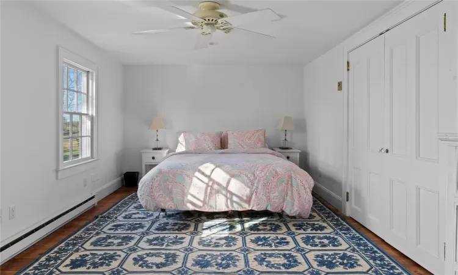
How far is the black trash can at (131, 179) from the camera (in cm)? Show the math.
Opposite edges: (130, 171), (130, 187)
Physical size: about 28.7 cm
Apparent size = 187 - 171 = 16 px
Focal length: about 290 px
Distance from the camera = focal length * physical size / apparent size = 290 * 28.7 / 16 = 520.2 cm
